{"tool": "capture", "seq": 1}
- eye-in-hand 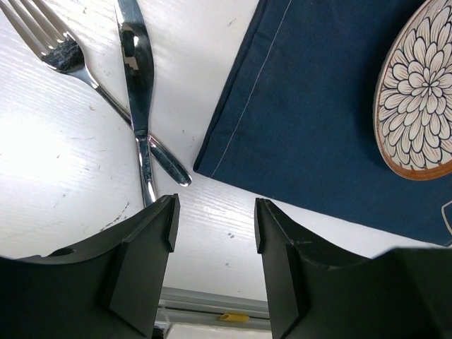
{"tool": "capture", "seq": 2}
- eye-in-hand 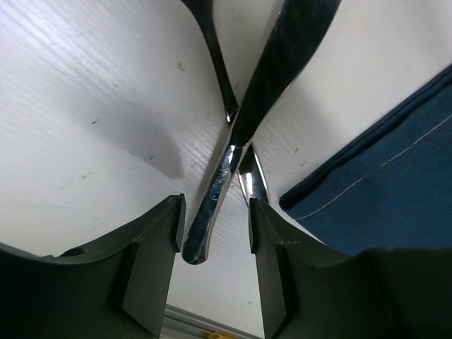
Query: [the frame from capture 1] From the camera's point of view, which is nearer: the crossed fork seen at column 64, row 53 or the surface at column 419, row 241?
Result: The crossed fork seen at column 64, row 53
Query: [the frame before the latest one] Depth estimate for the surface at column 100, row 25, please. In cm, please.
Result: 20.0 cm
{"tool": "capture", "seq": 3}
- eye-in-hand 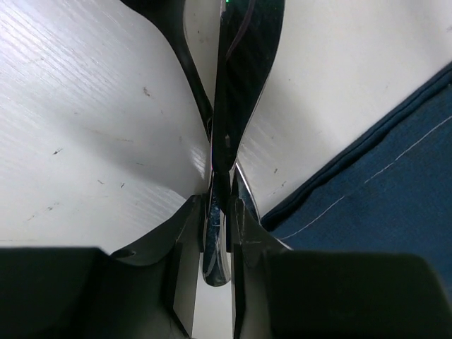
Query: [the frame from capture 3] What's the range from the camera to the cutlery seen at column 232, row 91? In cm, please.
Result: 11.3 cm
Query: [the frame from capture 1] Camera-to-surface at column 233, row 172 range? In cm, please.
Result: 27.6 cm
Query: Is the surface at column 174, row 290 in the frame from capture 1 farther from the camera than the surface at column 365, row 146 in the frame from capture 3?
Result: Yes
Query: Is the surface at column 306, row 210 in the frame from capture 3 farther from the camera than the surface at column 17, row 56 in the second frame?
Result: Yes
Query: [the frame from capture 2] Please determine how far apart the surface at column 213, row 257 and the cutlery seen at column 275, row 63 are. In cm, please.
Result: 14.6 cm
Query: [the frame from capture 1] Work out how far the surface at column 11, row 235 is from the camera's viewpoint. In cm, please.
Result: 23.8 cm
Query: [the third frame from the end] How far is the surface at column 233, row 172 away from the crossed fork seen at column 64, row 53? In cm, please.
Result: 16.9 cm
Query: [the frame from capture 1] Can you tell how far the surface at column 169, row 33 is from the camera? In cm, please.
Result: 21.6 cm
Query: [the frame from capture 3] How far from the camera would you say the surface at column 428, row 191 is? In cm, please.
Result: 17.4 cm
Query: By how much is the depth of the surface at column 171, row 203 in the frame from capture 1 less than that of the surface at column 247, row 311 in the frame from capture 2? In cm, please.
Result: 11.9 cm
